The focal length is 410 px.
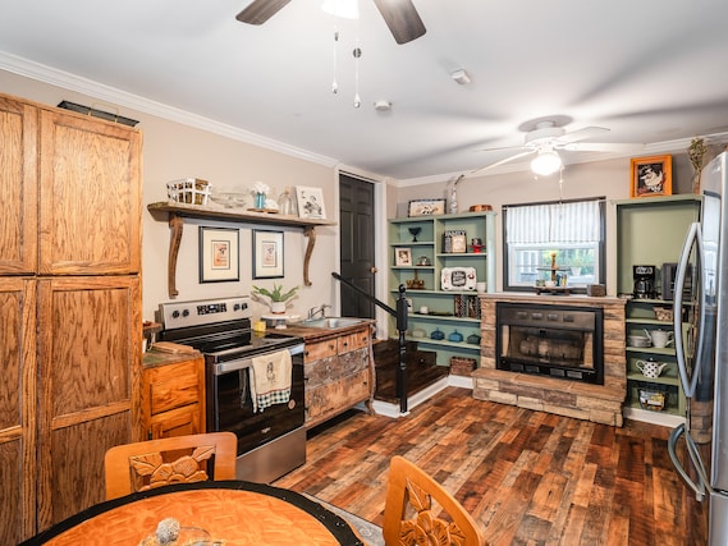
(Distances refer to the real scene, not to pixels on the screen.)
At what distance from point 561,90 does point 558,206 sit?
82.1 inches

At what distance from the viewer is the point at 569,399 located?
3.97 meters

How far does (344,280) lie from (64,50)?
9.57ft

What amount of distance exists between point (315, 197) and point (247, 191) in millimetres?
795

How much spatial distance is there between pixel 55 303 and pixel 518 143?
382 centimetres

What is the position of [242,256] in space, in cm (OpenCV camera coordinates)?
(-107, -15, 353)

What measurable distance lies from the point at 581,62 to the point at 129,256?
2727 mm

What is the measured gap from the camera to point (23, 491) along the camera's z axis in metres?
1.77

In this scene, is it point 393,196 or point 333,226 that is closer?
point 333,226

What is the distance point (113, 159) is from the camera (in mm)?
2058

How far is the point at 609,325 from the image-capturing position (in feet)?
12.9

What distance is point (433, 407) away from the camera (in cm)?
422

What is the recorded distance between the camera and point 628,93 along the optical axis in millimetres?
2775

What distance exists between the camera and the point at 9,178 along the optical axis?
1.73 m

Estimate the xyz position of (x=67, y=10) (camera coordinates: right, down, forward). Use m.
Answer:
(-1.32, -1.17, 1.77)

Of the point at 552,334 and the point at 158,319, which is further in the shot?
the point at 552,334

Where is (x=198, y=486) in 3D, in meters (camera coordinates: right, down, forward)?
(-0.56, 0.72, 1.36)

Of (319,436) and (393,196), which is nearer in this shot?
(319,436)

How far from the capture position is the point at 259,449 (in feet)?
8.85

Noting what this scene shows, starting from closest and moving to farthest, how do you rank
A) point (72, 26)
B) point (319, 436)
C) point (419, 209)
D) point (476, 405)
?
point (72, 26) < point (319, 436) < point (476, 405) < point (419, 209)

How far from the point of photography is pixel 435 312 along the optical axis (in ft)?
17.6

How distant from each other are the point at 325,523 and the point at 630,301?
12.8ft

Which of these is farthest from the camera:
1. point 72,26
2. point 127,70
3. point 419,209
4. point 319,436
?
point 419,209
